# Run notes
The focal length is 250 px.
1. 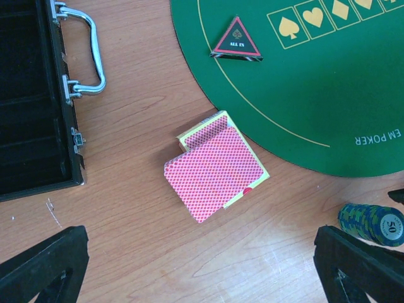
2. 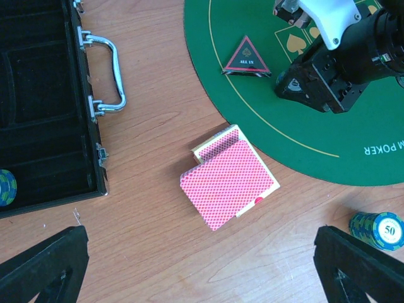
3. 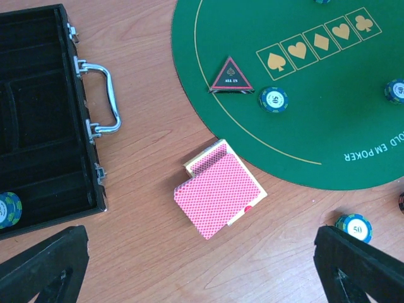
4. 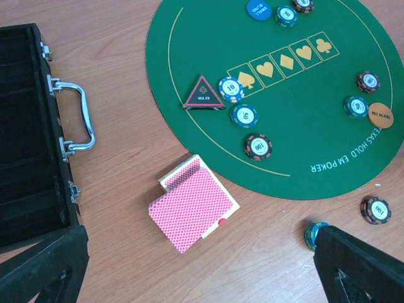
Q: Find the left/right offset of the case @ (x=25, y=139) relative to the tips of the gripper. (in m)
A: left 0.228
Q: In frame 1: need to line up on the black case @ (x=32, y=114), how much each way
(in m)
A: left 0.175, up 0.001
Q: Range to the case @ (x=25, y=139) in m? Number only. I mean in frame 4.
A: 0.316
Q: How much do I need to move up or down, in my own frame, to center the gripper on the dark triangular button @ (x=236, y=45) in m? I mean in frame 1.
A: up 0.064
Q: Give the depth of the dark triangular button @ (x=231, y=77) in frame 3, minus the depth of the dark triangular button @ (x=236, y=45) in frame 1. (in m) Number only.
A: 0.050
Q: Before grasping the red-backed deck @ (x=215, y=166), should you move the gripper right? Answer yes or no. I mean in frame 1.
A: yes
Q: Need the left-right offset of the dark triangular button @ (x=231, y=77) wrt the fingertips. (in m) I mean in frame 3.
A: right 0.044
